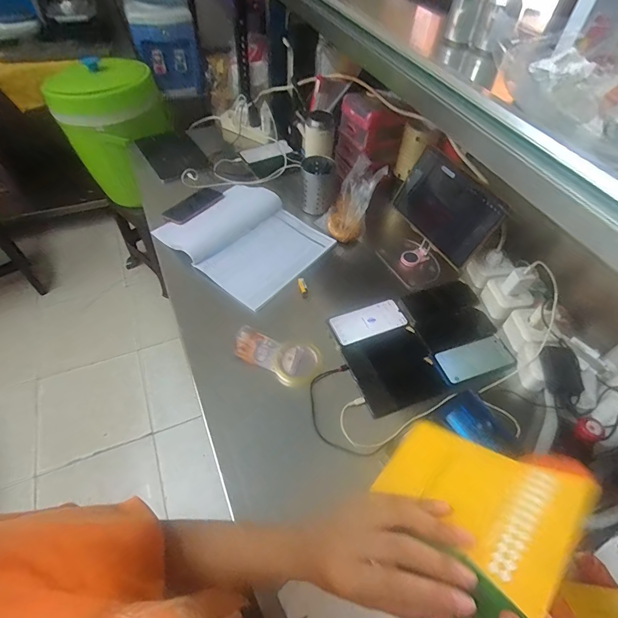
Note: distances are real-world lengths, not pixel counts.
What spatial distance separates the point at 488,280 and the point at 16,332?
5.526 ft

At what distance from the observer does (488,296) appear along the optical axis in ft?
2.733

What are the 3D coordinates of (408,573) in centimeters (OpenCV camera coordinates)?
(6.5, 17.2, 24.2)

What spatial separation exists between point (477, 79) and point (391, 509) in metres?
0.837

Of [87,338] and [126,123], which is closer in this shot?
[126,123]

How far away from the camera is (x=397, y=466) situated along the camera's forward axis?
32.3 centimetres

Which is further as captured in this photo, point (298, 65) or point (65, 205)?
point (65, 205)

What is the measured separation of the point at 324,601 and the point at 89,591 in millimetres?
335

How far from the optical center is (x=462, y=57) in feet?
2.486

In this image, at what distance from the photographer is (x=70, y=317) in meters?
1.576

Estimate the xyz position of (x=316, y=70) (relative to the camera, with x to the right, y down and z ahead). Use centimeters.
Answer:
(2.1, -66.9, 104.2)

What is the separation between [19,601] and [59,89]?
45.81 inches

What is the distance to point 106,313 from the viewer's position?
5.360 ft

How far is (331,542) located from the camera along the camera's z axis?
280mm

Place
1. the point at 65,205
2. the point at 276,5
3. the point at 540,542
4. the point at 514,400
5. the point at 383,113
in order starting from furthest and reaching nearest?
the point at 65,205 → the point at 276,5 → the point at 383,113 → the point at 514,400 → the point at 540,542

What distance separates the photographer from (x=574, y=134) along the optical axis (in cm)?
48.1

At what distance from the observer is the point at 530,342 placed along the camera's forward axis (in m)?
0.739

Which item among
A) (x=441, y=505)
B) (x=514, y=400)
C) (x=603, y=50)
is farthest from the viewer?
(x=514, y=400)

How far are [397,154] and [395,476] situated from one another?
3.125 feet

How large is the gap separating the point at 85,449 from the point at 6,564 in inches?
54.41

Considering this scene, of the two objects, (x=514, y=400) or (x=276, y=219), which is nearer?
(x=514, y=400)

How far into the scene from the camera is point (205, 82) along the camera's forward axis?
2030mm

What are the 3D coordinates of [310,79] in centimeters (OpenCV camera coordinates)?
(0.5, -65.1, 105.6)
